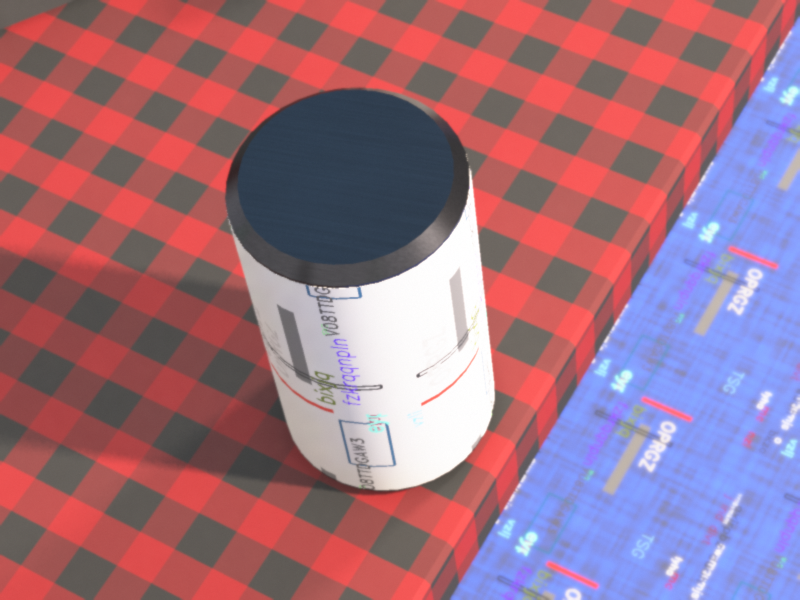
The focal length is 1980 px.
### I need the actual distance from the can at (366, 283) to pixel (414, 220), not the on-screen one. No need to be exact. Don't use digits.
twenty-one millimetres

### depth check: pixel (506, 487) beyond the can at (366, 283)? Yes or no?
yes

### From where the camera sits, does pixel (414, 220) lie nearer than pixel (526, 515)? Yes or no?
yes

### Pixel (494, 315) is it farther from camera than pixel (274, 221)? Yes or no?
yes

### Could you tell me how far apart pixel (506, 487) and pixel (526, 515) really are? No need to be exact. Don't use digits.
eight hundred fifty-six millimetres

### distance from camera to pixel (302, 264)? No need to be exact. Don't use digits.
five hundred thirteen millimetres

